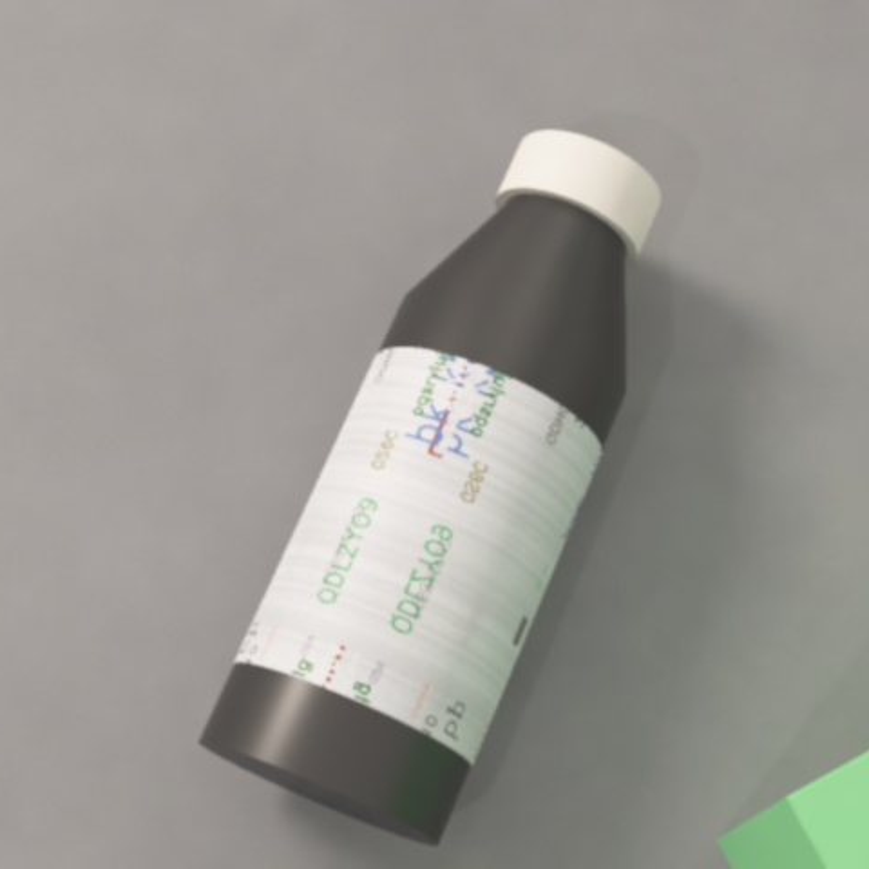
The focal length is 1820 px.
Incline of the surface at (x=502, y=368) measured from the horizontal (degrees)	5
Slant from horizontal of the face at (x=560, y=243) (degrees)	22
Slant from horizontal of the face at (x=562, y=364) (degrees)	30
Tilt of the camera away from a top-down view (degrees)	17
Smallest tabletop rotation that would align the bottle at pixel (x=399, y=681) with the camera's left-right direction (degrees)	67
